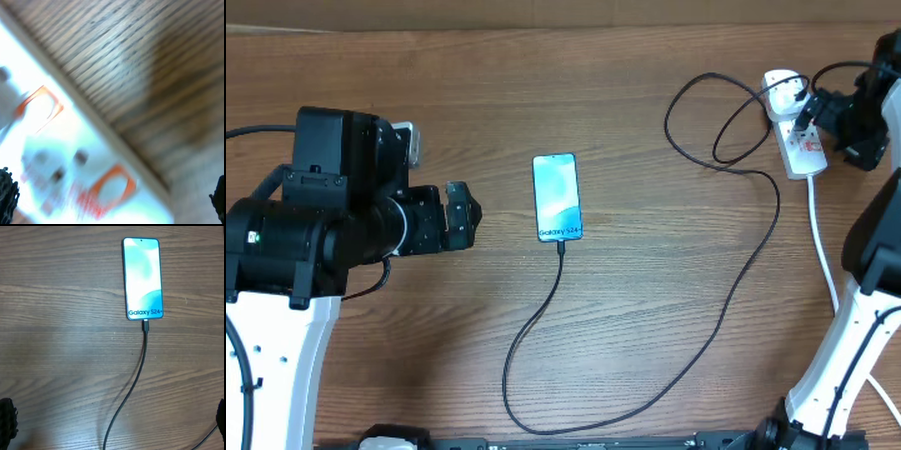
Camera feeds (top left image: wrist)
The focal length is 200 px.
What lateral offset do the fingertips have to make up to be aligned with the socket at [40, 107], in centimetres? Left by 3.8 centimetres
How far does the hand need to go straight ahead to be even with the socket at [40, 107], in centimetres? 1.8 centimetres
